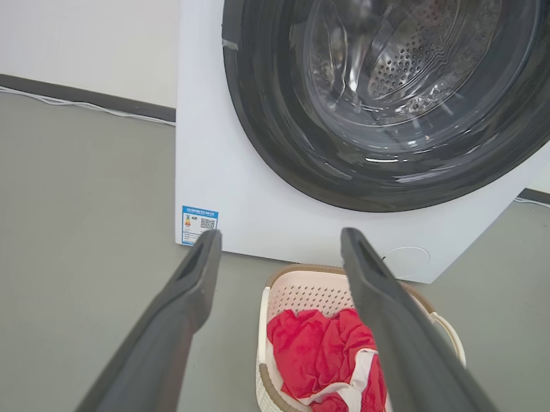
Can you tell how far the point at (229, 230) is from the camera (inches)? 26.0 in
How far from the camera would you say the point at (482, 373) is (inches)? 23.6 in
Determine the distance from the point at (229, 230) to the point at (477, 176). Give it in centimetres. 48.4 cm
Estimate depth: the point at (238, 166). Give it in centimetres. 54.8 cm
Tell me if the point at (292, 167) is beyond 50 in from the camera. nope
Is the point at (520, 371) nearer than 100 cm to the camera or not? yep
